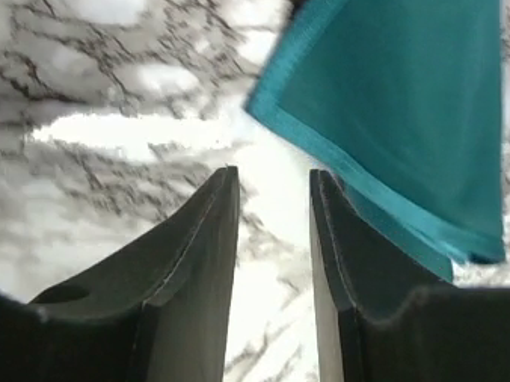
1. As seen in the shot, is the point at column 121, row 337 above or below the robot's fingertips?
In the shot, the point at column 121, row 337 is below the robot's fingertips.
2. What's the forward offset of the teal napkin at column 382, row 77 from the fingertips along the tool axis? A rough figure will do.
0.05 meters or so.
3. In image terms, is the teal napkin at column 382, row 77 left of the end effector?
no
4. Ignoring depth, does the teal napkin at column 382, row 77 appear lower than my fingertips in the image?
No.
